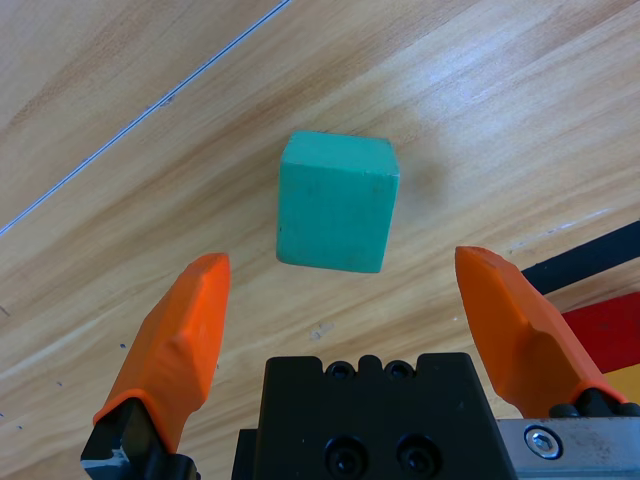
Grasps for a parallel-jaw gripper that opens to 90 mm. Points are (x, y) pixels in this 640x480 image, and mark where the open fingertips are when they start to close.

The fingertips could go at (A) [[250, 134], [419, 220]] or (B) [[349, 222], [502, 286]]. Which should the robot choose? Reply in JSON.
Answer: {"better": "A", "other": "finger_hits_object"}

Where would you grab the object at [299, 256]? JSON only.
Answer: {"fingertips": [[261, 179], [412, 196]]}

